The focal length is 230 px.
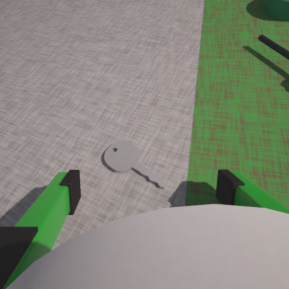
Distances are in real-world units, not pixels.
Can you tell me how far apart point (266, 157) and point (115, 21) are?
0.244 m

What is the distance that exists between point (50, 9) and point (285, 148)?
35.1cm

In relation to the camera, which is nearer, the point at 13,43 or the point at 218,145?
the point at 218,145

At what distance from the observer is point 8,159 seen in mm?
183

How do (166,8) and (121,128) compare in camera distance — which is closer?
(121,128)

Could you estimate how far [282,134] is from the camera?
0.602ft

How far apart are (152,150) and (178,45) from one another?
0.140 metres

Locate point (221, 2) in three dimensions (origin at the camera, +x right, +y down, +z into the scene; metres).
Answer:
(0.097, -0.181, 0.308)

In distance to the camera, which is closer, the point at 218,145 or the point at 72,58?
the point at 218,145

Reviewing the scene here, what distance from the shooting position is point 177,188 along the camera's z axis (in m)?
0.162

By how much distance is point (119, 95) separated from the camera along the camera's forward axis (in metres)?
0.219

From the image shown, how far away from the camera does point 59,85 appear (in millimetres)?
233

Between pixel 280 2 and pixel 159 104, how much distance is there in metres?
0.183

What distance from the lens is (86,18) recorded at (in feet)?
1.022

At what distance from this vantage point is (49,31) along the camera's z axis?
0.982ft

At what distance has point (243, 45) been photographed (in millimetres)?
251

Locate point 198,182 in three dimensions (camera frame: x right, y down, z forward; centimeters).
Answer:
(3.7, 2.6, 16.4)

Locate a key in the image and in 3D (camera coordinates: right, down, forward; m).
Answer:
[129, 161], at (-0.011, 0.012, 0.173)
